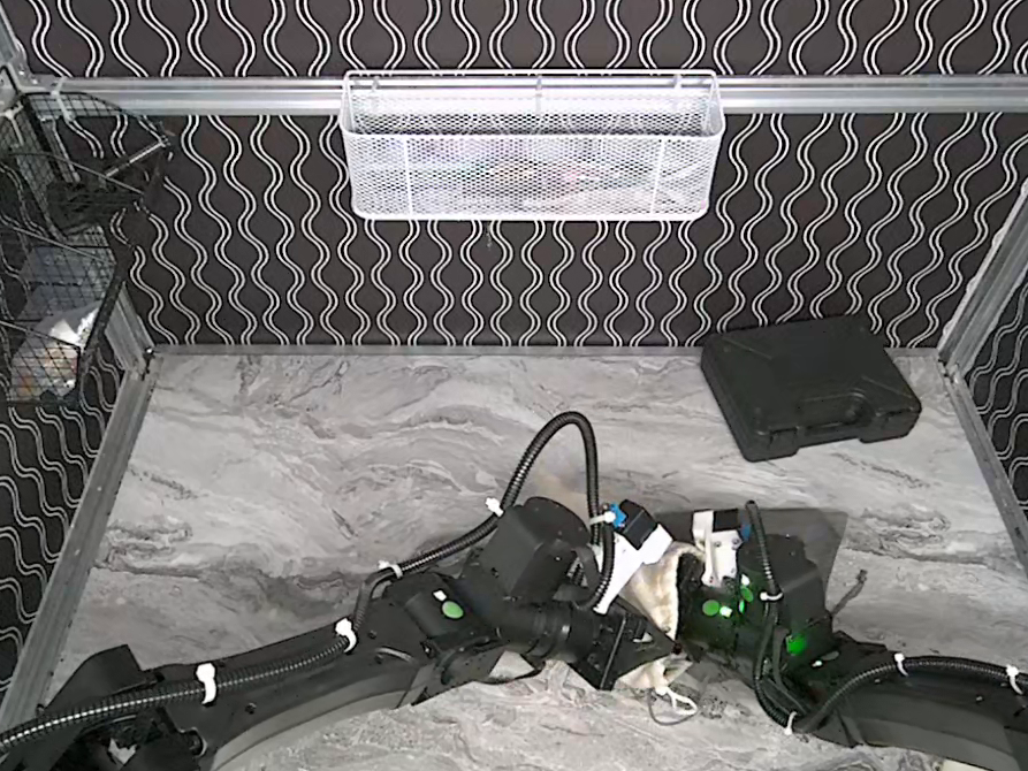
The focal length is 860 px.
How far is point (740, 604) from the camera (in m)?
0.728
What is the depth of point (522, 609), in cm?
66.2
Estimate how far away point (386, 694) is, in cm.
56.2
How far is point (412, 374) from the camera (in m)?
1.208
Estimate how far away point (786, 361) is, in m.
1.148
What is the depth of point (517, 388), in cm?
118.9
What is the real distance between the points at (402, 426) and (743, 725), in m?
0.557
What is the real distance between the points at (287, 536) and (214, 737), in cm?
59.0
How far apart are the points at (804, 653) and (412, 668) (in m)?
0.347
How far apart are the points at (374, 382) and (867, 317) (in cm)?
70.8
